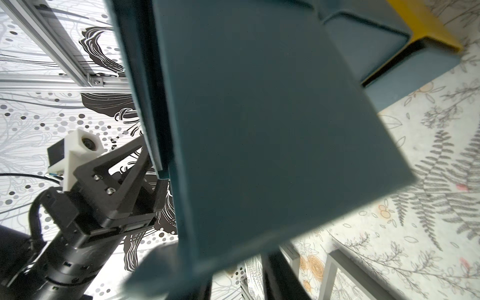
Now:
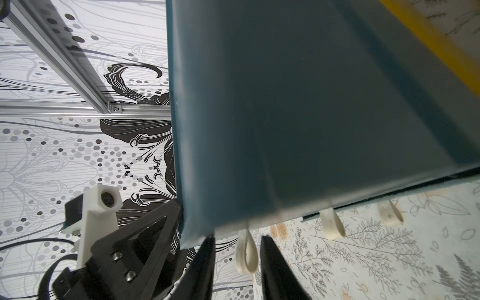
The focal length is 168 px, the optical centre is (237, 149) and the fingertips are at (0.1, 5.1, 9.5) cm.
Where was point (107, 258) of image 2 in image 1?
[88, 178]
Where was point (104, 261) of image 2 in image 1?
[86, 181]
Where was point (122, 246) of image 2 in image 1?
[103, 171]
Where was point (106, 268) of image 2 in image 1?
[88, 185]
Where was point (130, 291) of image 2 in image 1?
[111, 200]
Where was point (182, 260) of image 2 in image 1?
[162, 192]
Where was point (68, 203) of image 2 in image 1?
[50, 148]
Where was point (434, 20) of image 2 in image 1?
out of view
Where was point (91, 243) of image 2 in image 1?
[74, 168]
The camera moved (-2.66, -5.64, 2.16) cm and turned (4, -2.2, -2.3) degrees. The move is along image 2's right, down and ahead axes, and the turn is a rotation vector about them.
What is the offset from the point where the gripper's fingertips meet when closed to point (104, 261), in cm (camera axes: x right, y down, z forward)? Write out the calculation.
Match in image 1: (86, 181)
Lens distortion: small
Without the rotation = (86, 181) rotated by (-4, 2.2, 2.3) degrees = (94, 186)
Disparity in y = 186 - 261 = -75 px
Pixels from centre = 186 - 149 = 37 px
Depth = (focal length × move down - pixels from centre × move ahead) / disparity = (168 × (-5.64) - 37 × 2.16) / (-75) = (-947.52 - 79.92) / (-75) = -1027.44 / (-75) = 13.7 cm
Right of the camera ≈ -10.9 cm
Down from the camera ≈ 8.5 cm
Offset = (right, down, depth) - fingertips = (-10.9, 8.5, 13.7) - (0.1, 5.1, 9.5) = (-11.0, 3.4, 4.2) cm
Between the fingers? no
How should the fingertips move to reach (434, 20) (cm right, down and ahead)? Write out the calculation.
Match in image 1: out of view, so can't triangulate
Estimated depth ≈ 12.6 cm
Right of the camera ≈ 14.9 cm
Down from the camera ≈ -9.1 cm
Offset = (right, down, depth) - fingertips = (14.9, -9.1, 12.6) - (0.1, 5.1, 9.5) = (14.8, -14.2, 3.1) cm
Between the fingers? no
